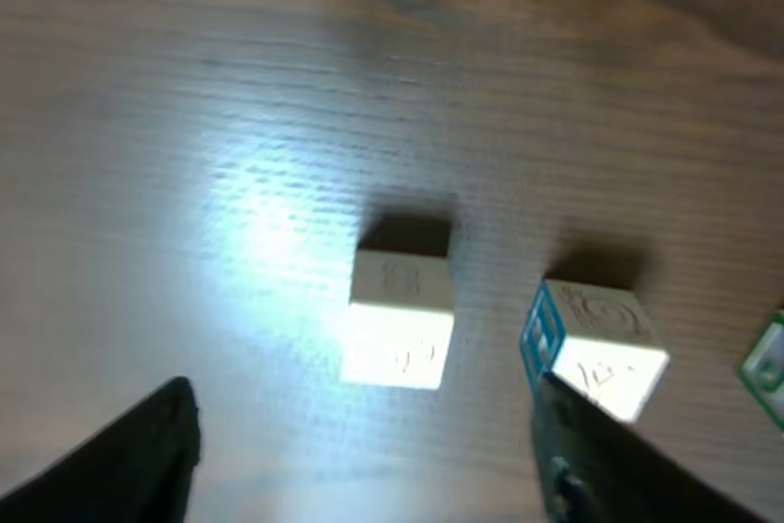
- The white-faced block at (588, 335) left of the gripper? Yes or no?
= No.
- In this wrist-cam shot, is the pale block at (401, 302) on the left or the right side of the fingers?
= right
- Checking: how far is the pale block at (401, 302) from my camera right now? Measure in centimetres. Digits only.
= 15.2
- If the end effector travels 7 cm straight along where it's pointed, does it stop short of the white-faced block at (588, 335)? Yes or no?
= No.
